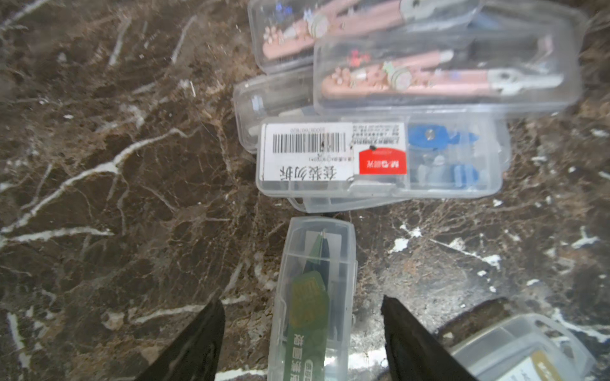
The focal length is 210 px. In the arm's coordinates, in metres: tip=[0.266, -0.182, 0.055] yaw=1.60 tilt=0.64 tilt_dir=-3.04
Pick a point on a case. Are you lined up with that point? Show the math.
Case: pixel (335, 264)
Spot straight below the gripper: (306, 286)
Gap right in the picture ~ 0.018 m
Gap up in the picture ~ 0.012 m
Picture right, in the arm's axes = (cos(yaw), sin(yaw)) = (cos(1.60), sin(1.60)) = (-0.029, 1.000)
Picture up, in the arm's axes = (-sin(yaw), cos(yaw)) = (-1.000, -0.029)
Move = gap right * picture right + gap up * picture up = 0.018 * (-0.029, 1.000) + 0.012 * (-1.000, -0.029) = (-0.013, 0.018) m
Goal = tip + move = (0.266, -0.182) + (-0.013, 0.018) = (0.253, -0.164) m
Distance to move = sqrt((-0.013)**2 + 0.018**2) = 0.022 m
Lined up (within 0.02 m)? 0.022 >= 0.02, so no
